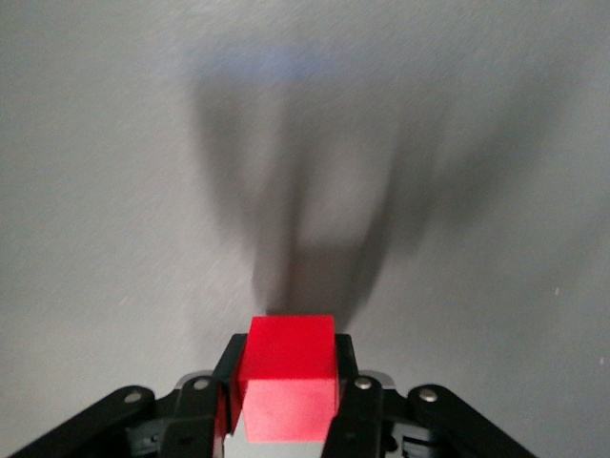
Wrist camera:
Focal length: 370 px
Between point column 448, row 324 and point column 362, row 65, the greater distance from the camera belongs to point column 448, row 324.
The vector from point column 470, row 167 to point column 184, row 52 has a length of 11 cm.
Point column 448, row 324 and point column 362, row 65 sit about 12 cm from each other.
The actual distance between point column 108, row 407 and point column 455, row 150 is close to 14 cm.
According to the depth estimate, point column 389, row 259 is 15 cm from the camera.
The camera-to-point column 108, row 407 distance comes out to 10 cm.
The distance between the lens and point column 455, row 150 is 13 cm.
